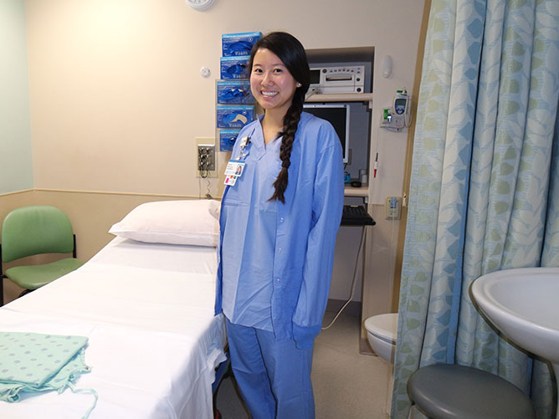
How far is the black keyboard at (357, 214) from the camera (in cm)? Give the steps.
Edges: (340, 221), (375, 221)
True size: about 20.6 cm
Size in pixels = 375 - 340 = 35 px
Focal length: about 420 px
Distance from the camera = focal length * true size / size in pixels = 420 * 20.6 / 35 = 247.2 cm
